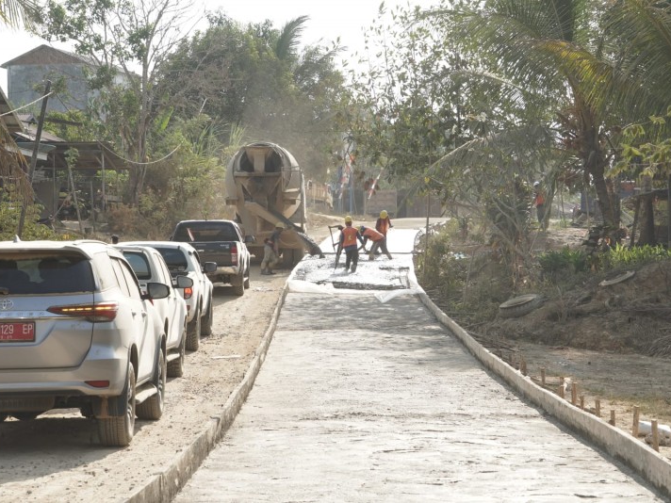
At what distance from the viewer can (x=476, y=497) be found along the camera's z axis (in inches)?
267

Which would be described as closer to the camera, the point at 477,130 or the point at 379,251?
the point at 477,130

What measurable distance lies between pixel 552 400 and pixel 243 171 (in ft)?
76.2

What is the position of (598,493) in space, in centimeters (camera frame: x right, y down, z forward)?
(178, 163, 703)

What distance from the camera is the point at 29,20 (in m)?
15.1

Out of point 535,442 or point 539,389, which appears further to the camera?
point 539,389

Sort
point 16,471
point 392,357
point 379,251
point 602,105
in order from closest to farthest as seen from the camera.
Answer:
point 16,471, point 392,357, point 602,105, point 379,251

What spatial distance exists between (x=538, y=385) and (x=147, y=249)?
18.1 feet

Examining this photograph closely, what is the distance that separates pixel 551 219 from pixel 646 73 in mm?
37929

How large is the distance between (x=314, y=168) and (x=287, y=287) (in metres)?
42.6

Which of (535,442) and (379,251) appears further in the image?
(379,251)

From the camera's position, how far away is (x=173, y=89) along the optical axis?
5312 cm

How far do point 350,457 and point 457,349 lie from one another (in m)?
8.67

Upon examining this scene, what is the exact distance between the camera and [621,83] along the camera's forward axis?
1918cm

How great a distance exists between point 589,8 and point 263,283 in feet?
38.3

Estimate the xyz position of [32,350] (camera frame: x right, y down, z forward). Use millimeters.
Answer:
(-2318, 761, 7951)

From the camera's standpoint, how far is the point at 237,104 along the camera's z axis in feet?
213

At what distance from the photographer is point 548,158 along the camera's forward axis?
23254mm

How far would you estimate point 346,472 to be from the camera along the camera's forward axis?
7617mm

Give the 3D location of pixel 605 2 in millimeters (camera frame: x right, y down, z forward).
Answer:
(5681, -5245, 21880)

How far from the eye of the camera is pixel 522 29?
21.7m

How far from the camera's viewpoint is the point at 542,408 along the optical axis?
11.1 metres

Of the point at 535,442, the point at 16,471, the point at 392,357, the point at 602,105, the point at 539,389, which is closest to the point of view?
the point at 16,471
